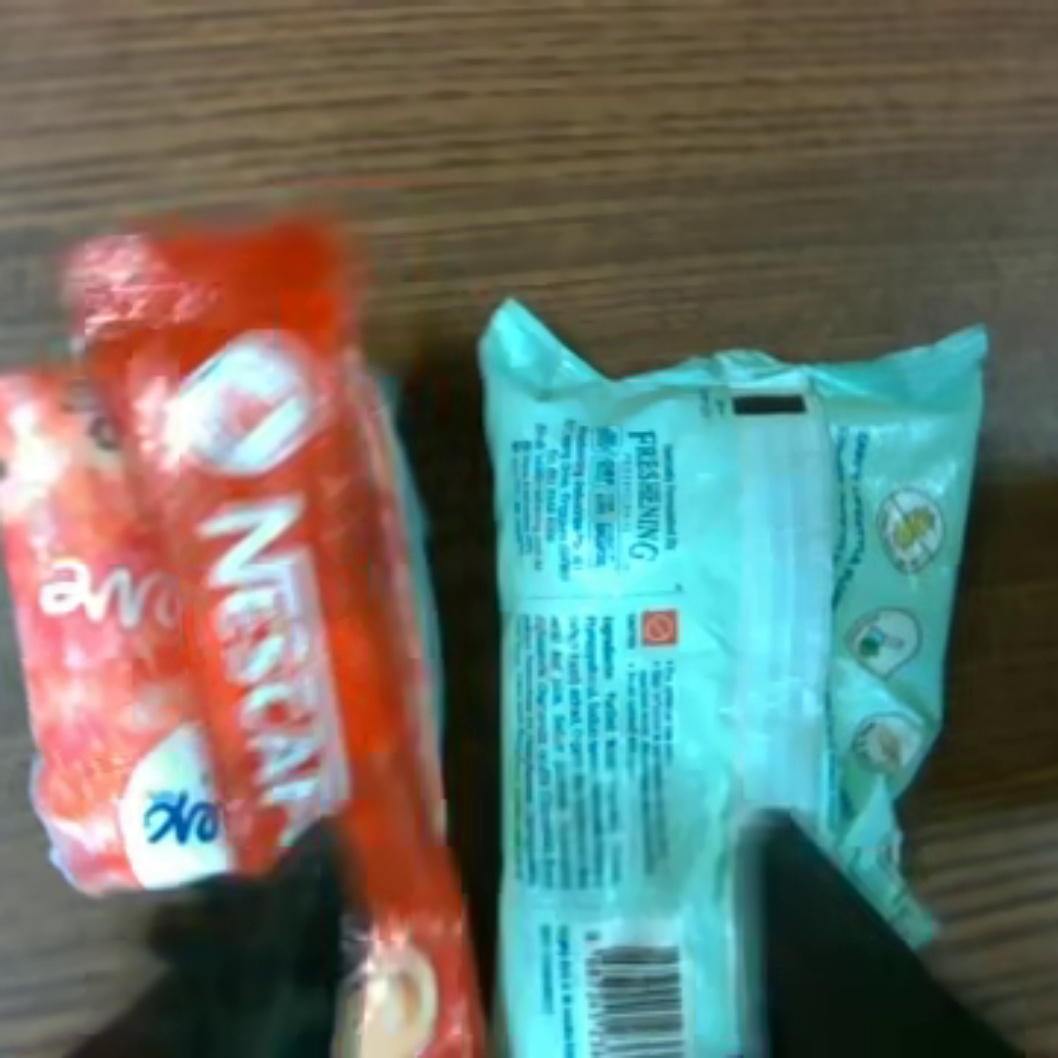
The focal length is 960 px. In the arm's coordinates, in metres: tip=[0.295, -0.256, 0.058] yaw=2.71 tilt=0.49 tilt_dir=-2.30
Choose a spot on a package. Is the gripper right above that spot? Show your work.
Package: pixel (736, 486)
Spot straight below the gripper: (501, 760)
Offset right in the picture ≈ 0.033 m
Offset up in the picture ≈ 0.041 m
Picture right, in the arm's axes = (cos(yaw), sin(yaw)) = (cos(2.71), sin(2.71)) = (-0.908, 0.418)
Picture up, in the arm's axes = (-sin(yaw), cos(yaw)) = (-0.418, -0.908)
Move = offset right × picture right + offset up × picture up = 0.033 × (-0.908, 0.418) + 0.041 × (-0.418, -0.908) = (-0.047, -0.023) m
Goal = tip + move = (0.295, -0.256) + (-0.047, -0.023) = (0.248, -0.279) m
Length of the move = √((-0.047)² + (-0.023)²) = 0.052 m
Lined up (within 0.02 m)? 0.052 ≥ 0.02, so no
